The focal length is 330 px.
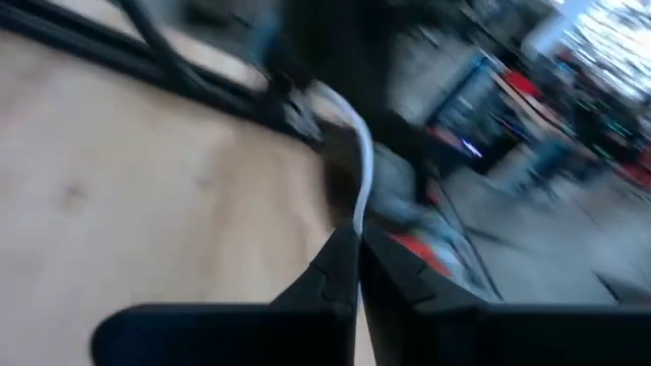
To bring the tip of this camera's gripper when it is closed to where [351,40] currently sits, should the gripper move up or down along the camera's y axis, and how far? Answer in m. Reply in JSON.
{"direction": "up", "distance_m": 0.102}

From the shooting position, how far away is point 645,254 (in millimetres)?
4004

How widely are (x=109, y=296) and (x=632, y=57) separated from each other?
15.613ft

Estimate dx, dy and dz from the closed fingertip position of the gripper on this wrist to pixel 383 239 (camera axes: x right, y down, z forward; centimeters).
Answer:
(0.5, -0.3, -2.3)

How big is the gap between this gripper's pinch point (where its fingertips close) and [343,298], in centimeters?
5.2

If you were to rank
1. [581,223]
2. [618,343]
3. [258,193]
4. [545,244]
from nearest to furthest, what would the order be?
[618,343] < [258,193] < [545,244] < [581,223]

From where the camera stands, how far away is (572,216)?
3983 millimetres

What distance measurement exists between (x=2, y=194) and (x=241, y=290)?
21.5cm

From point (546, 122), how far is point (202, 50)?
11.428 ft

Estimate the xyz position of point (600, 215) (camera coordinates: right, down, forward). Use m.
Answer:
(3.693, 0.454, 4.312)

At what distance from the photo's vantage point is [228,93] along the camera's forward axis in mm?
510

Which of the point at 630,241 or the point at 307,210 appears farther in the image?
the point at 630,241

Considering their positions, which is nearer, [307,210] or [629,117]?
[307,210]

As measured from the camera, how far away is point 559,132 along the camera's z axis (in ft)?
10.11

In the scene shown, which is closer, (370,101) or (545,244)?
(370,101)

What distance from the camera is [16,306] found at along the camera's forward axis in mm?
226

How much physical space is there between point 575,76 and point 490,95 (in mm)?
963

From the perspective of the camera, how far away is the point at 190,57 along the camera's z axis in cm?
55.0

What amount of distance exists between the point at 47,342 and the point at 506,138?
12.039 ft

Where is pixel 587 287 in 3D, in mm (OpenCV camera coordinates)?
(2317, 935, 2841)

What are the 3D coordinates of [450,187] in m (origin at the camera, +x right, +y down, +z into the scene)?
(1.107, 0.056, 2.866)

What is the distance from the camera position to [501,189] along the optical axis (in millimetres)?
3433

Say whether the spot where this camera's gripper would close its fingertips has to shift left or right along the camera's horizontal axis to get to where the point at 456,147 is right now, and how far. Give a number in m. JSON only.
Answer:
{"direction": "right", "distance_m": 0.956}

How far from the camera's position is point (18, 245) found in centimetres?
25.0

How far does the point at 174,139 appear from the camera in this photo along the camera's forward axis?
0.41 metres

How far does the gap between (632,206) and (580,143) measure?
2.81m

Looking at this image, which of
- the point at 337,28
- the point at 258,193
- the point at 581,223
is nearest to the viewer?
the point at 337,28
